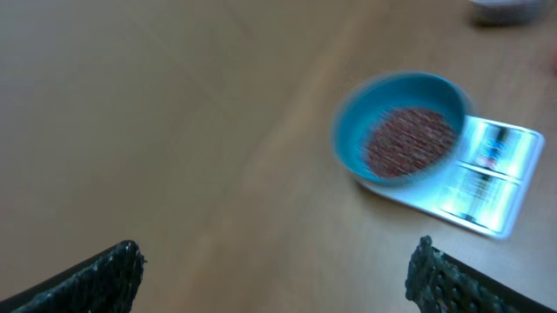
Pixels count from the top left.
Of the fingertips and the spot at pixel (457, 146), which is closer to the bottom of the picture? the fingertips
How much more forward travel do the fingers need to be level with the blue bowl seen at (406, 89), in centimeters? 34.1
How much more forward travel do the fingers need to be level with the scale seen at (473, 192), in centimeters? 23.1
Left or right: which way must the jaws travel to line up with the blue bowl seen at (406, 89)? right
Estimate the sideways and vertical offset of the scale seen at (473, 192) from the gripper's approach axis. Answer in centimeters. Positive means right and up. (24.7, -12.6)
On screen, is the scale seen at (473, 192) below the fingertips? no
